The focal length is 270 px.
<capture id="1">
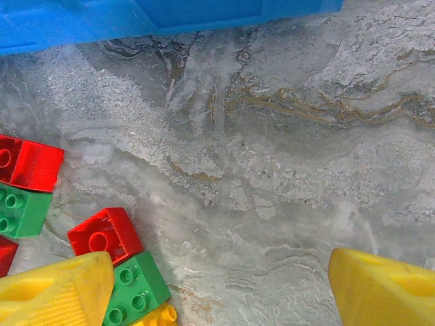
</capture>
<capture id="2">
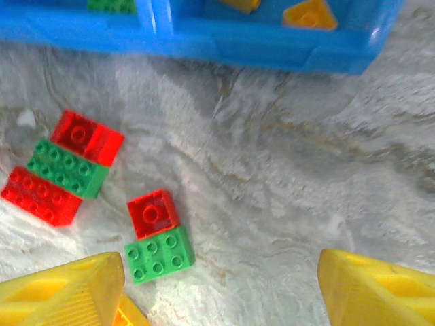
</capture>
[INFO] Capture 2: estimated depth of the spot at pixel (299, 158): 22.2 cm.
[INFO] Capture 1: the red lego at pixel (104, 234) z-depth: 15.7 cm.
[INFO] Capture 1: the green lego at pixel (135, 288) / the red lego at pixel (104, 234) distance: 3.6 cm.
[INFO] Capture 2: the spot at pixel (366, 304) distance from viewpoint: 6.5 cm.
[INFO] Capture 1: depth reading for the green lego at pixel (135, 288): 15.2 cm.
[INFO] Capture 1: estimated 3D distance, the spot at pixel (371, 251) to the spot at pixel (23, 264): 23.4 cm.
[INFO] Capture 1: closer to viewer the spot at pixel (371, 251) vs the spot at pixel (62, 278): The spot at pixel (62, 278).
